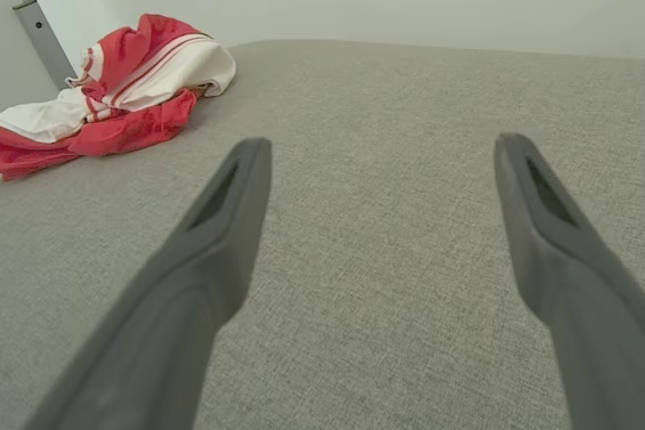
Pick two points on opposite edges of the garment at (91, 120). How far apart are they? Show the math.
True size ≈ 20.0 cm
Endpoints: (10, 180), (207, 36)
Size in the image = √((207 − 10)² + (180 − 36)²) = 244 px
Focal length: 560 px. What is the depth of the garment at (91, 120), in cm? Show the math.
Depth = focal length × true size / size in the image = 560 × 20.0 / 244 = 45.9 cm
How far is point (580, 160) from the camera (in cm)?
30.0
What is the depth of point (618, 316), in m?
0.073
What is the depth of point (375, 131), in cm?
37.3
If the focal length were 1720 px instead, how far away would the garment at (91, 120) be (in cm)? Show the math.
Depth = focal length × true size / size in the image = 1720 × 20.0 / 244 = 141.0 cm
